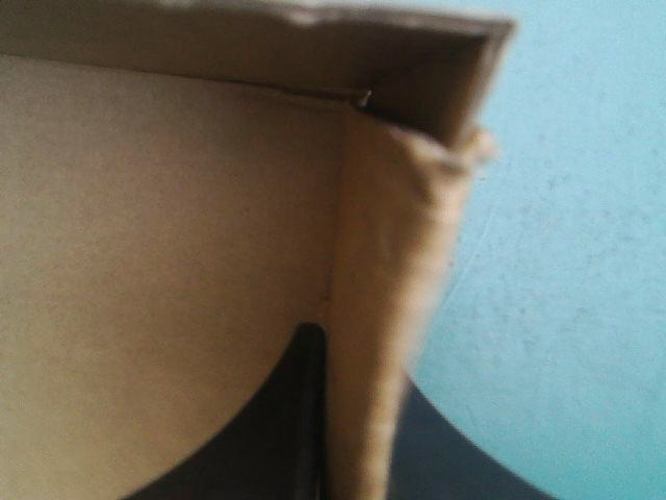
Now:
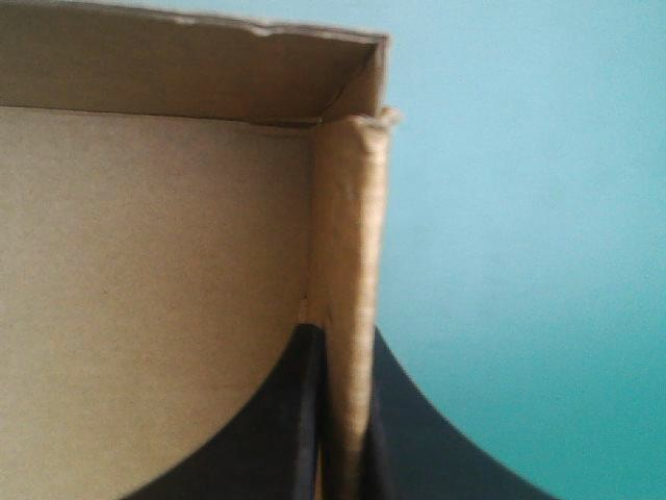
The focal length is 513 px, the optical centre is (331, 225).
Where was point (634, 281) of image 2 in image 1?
out of view
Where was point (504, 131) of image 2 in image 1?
out of view
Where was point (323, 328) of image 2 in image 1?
on the gripper
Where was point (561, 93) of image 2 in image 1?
out of view
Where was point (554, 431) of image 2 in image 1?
out of view
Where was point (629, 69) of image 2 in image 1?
out of view
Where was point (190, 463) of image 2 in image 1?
on the gripper
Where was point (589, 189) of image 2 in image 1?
out of view
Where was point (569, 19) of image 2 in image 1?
out of view
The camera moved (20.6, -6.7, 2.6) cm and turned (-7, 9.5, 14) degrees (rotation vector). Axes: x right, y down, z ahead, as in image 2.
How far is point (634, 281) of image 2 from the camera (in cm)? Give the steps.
In image 1: out of view, so can't triangulate
Depth ≈ 22.1 cm
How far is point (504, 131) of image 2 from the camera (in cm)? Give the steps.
In image 1: out of view, so can't triangulate
Depth ≈ 20.3 cm
